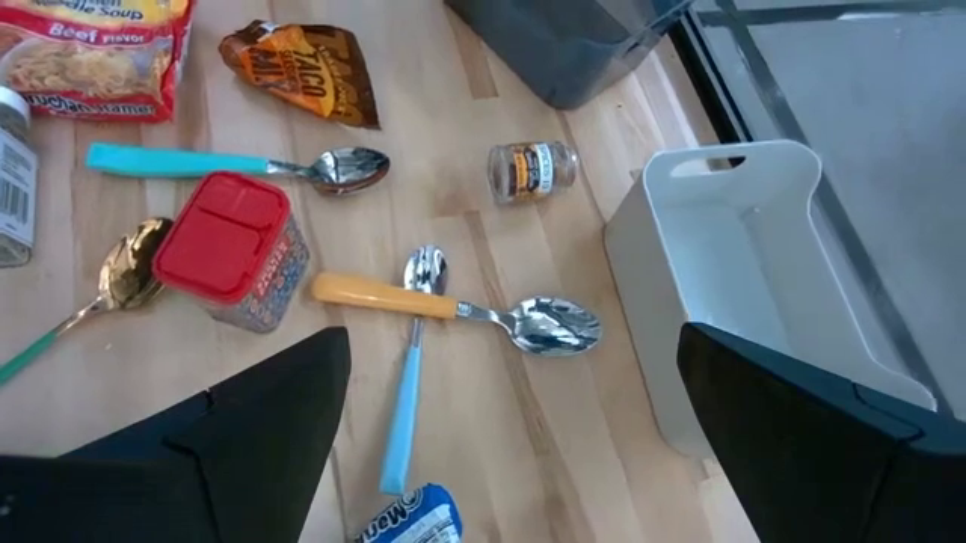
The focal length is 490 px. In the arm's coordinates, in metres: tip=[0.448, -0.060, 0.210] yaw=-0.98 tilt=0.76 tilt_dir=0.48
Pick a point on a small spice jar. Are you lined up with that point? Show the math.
Small spice jar: pixel (233, 254)
Going straight down, the gripper lands at: (459, 430)
Offset right in the picture ≈ -0.120 m
Offset up in the picture ≈ 0.074 m
Picture right, in the arm's axes = (cos(yaw), sin(yaw)) = (cos(-0.98), sin(-0.98)) = (0.557, -0.830)
Picture up, in the arm's axes = (-sin(yaw), cos(yaw)) = (0.830, 0.557)
Move = offset right × picture right + offset up × picture up = -0.120 × (0.557, -0.830) + 0.074 × (0.830, 0.557) = (-0.005, 0.141) m
Goal = tip + move = (0.448, -0.060) + (-0.005, 0.141) = (0.443, 0.081) m
Length of the move = √((-0.005)² + 0.141²) = 0.141 m
Lined up (within 0.02 m)? 0.141 ≥ 0.02, so no
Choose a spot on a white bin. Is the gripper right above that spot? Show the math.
White bin: pixel (719, 261)
Going straight down, the gripper lands at: (459, 430)
Offset right in the picture ≈ 0.199 m
Offset up in the picture ≈ 0.129 m
Picture right, in the arm's axes = (cos(yaw), sin(yaw)) = (cos(-0.98), sin(-0.98)) = (0.557, -0.830)
Picture up, in the arm's axes = (-sin(yaw), cos(yaw)) = (0.830, 0.557)
Move = offset right × picture right + offset up × picture up = 0.199 × (0.557, -0.830) + 0.129 × (0.830, 0.557) = (0.218, -0.093) m
Goal = tip + move = (0.448, -0.060) + (0.218, -0.093) = (0.666, -0.153) m
Length of the move = √(0.218² + (-0.093)²) = 0.237 m
Lined up (within 0.02 m)? 0.237 ≥ 0.02, so no
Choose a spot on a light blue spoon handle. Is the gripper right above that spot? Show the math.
Light blue spoon handle: pixel (129, 160)
Going straight down, the gripper lands at: (459, 430)
Offset right in the picture ≈ -0.224 m
Offset up in the picture ≈ 0.162 m
Picture right, in the arm's axes = (cos(yaw), sin(yaw)) = (cos(-0.98), sin(-0.98)) = (0.557, -0.830)
Picture up, in the arm's axes = (-sin(yaw), cos(yaw)) = (0.830, 0.557)
Move = offset right × picture right + offset up × picture up = -0.224 × (0.557, -0.830) + 0.162 × (0.830, 0.557) = (0.010, 0.276) m
Goal = tip + move = (0.448, -0.060) + (0.010, 0.276) = (0.458, 0.216) m
Length of the move = √(0.010² + 0.276²) = 0.276 m
Lined up (within 0.02 m)? 0.276 ≥ 0.02, so no
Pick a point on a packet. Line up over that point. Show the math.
Packet: pixel (299, 61)
Going straight down, the gripper lands at: (459, 430)
Offset right in the picture ≈ -0.119 m
Offset up in the picture ≈ 0.234 m
Picture right, in the arm's axes = (cos(yaw), sin(yaw)) = (cos(-0.98), sin(-0.98)) = (0.557, -0.830)
Picture up, in the arm's axes = (-sin(yaw), cos(yaw)) = (0.830, 0.557)
Move = offset right × picture right + offset up × picture up = -0.119 × (0.557, -0.830) + 0.234 × (0.830, 0.557) = (0.128, 0.229) m
Goal = tip + move = (0.448, -0.060) + (0.128, 0.229) = (0.576, 0.169) m
Length of the move = √(0.128² + 0.229²) = 0.262 m
Lined up before the move (within 0.02 m)? 0.262 ≥ 0.02, so no
